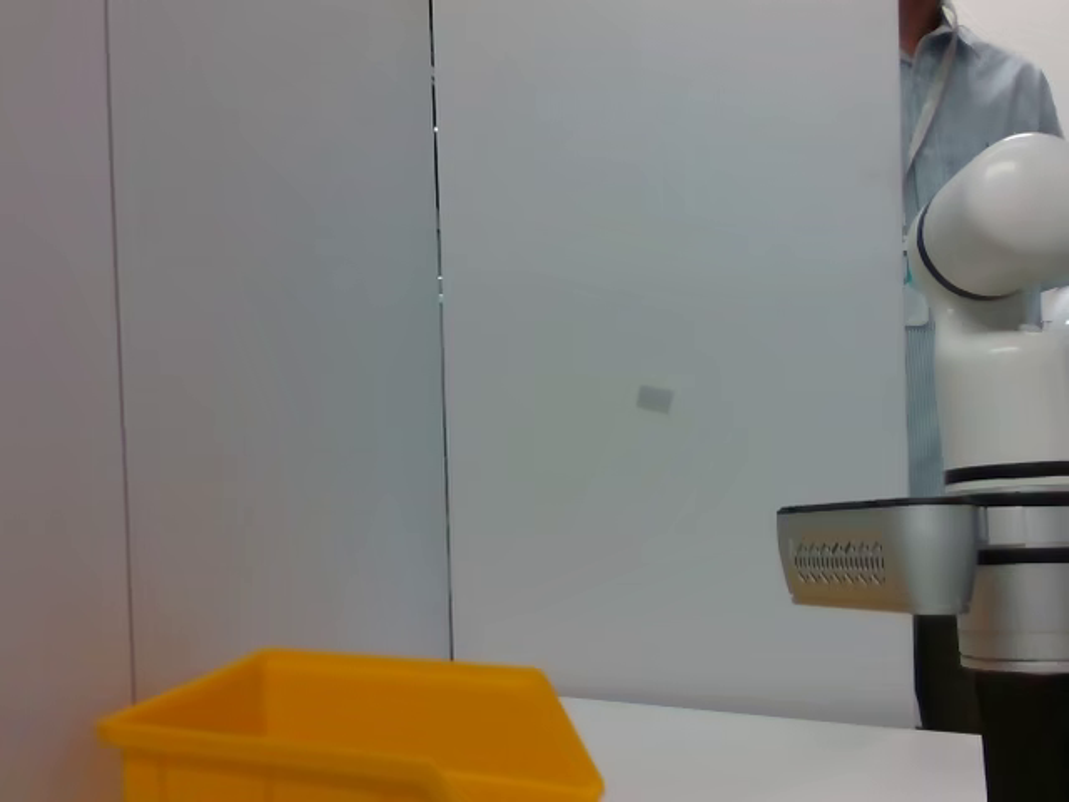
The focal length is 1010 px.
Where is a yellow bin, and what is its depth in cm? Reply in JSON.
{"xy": [351, 725], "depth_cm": 59.3}
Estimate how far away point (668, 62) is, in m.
0.862
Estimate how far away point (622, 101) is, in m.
0.874
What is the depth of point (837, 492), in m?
0.841
